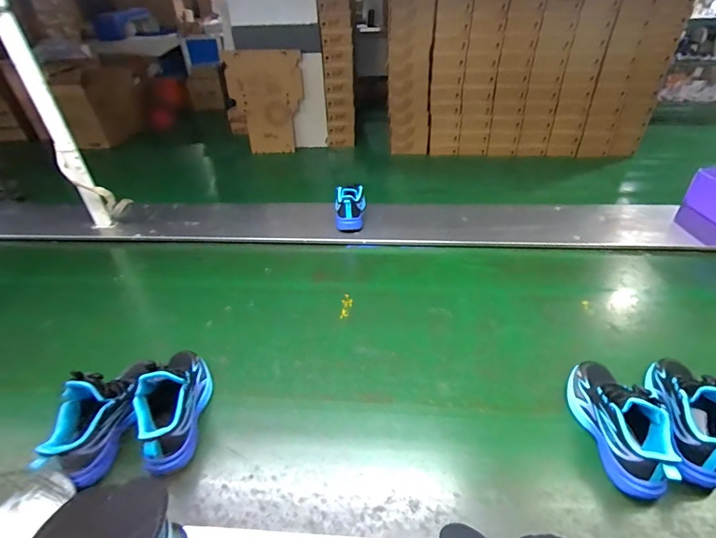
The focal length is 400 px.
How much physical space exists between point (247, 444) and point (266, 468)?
0.209ft

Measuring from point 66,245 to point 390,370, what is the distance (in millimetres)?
1035

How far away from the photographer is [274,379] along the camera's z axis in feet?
2.803

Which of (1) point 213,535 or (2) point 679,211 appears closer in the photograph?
(1) point 213,535

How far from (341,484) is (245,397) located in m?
0.269

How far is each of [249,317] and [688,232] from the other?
1335 millimetres

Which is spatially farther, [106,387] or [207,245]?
[207,245]

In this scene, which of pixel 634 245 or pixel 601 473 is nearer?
pixel 601 473

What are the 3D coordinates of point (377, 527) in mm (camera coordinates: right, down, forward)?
(29, 398, 612)

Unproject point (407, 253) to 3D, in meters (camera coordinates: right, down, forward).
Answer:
(0.149, -0.048, 1.200)

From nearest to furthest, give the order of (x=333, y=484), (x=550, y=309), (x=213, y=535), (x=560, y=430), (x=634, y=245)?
(x=213, y=535), (x=333, y=484), (x=560, y=430), (x=550, y=309), (x=634, y=245)

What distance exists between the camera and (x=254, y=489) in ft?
2.161

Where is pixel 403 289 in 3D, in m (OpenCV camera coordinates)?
(0.121, 0.054, 1.062)

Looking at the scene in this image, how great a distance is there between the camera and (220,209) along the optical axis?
4.251 ft

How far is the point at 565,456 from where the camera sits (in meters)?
0.712

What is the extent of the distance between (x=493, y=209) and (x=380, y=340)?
628mm

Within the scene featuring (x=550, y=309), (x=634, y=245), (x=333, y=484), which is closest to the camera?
(x=333, y=484)

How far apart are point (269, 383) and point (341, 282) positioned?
34.9 cm

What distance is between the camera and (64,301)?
1.160 metres

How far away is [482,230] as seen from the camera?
126.3cm

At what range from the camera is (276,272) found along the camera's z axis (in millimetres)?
1122

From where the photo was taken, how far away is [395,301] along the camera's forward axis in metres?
1.020

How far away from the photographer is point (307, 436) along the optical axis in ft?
2.406
